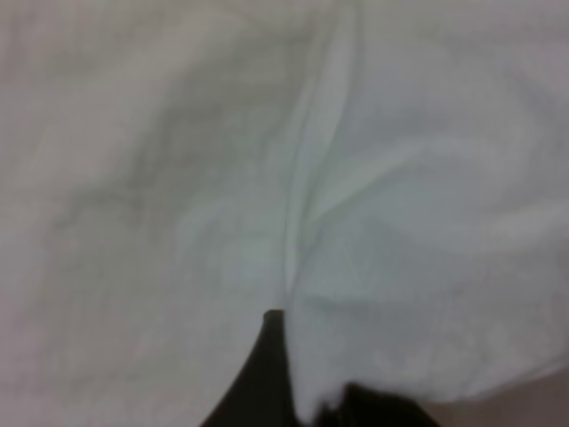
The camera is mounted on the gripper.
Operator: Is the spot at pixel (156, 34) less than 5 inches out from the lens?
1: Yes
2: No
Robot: 2: No
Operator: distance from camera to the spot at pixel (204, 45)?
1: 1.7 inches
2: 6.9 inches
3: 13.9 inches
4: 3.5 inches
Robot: 2: 6.9 inches
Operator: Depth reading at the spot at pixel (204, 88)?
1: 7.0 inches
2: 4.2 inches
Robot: 1: 7.0 inches
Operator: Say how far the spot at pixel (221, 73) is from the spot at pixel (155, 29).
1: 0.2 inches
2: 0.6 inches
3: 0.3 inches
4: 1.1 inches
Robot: 4: 1.1 inches
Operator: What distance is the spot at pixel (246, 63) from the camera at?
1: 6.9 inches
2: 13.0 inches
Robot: 1: 6.9 inches
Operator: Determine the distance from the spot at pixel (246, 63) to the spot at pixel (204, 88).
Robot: 0.6 inches
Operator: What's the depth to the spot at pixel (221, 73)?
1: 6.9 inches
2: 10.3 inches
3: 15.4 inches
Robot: 1: 6.9 inches
